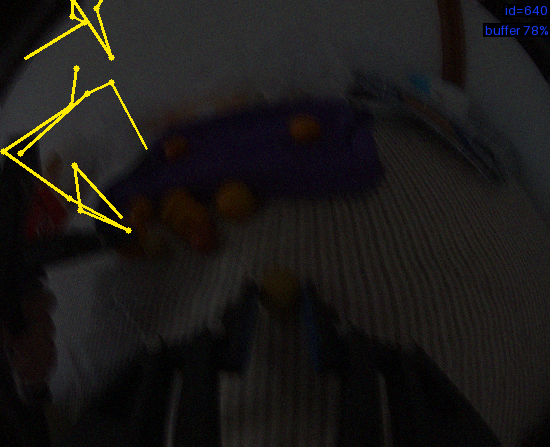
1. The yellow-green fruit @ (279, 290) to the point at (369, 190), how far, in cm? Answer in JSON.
{"answer_cm": 12.7}
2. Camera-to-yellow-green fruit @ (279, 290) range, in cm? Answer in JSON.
{"answer_cm": 11.3}
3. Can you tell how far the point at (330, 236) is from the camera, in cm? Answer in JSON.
{"answer_cm": 16.4}
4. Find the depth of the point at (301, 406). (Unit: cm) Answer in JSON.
{"answer_cm": 9.1}
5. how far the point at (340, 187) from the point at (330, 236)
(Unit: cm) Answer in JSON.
{"answer_cm": 4.6}
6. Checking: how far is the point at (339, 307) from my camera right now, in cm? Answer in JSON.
{"answer_cm": 12.6}
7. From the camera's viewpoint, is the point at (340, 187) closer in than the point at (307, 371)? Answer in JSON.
{"answer": false}
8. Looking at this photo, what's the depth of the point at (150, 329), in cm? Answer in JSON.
{"answer_cm": 13.2}
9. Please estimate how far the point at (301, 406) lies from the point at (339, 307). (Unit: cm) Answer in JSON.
{"answer_cm": 6.8}
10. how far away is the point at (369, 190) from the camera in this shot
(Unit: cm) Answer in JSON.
{"answer_cm": 17.9}
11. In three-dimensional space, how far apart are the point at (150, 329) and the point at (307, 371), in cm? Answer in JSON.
{"answer_cm": 12.2}
